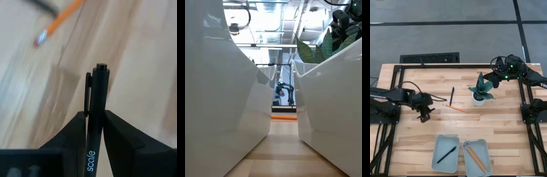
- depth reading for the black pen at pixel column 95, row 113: 3.8 inches
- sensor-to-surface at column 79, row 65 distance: 8.3 inches
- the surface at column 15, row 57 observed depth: 7.6 inches
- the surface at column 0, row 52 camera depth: 7.4 inches
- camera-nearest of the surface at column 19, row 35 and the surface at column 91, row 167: the surface at column 91, row 167
